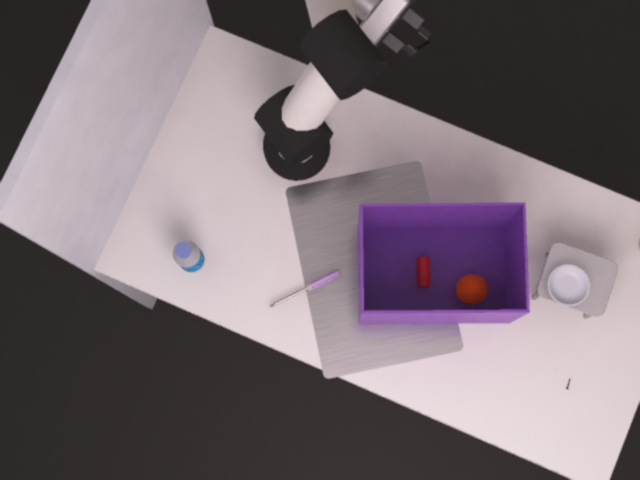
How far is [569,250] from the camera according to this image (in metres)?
2.01

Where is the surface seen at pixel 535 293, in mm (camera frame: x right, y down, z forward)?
(421, 104, 2046)

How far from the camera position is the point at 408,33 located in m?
2.92

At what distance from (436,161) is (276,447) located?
985 mm

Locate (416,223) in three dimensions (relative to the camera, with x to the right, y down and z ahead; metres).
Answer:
(0.191, -0.033, 2.071)

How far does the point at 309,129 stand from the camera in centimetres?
192.2

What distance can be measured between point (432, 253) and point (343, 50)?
53.3cm

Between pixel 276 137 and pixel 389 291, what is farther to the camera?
pixel 389 291

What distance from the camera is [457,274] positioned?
6.876ft

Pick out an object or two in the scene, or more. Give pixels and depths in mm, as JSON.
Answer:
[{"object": "cylinder", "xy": [423, 272], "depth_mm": 2070}, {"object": "screwdriver", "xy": [313, 285], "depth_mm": 2084}]

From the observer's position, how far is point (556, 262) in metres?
2.00

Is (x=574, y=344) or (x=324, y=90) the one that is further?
(x=574, y=344)

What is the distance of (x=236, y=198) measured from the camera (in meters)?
2.13

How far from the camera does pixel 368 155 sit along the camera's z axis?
214.3cm

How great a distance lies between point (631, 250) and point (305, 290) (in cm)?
65.9

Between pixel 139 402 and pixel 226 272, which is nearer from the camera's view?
pixel 226 272

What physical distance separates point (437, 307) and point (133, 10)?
0.83 m

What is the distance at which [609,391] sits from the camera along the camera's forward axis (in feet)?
6.75
